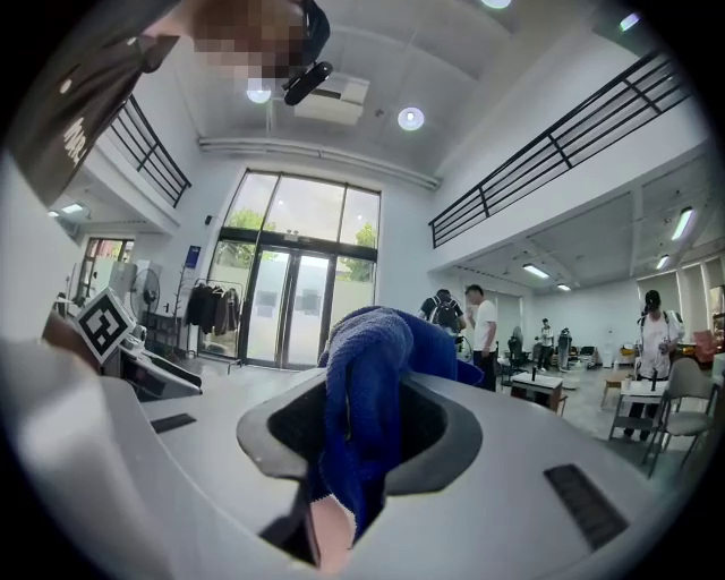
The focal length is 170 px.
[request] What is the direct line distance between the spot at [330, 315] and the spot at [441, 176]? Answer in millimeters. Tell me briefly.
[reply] The distance of the spot at [330, 315] from the spot at [441, 176] is about 4403 millimeters.
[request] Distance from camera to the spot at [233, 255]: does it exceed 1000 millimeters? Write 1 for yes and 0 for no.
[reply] 1
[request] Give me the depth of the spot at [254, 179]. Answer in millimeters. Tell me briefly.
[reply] The estimated depth of the spot at [254, 179] from the camera is 3458 millimeters.
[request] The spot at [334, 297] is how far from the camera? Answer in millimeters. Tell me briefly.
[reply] Measured from the camera, the spot at [334, 297] is 3524 millimeters away.
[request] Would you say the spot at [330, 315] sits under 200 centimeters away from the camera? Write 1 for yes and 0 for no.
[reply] 0
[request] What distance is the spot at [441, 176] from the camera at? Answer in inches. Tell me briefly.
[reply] Looking through the camera, the spot at [441, 176] is about 148.6 inches away.
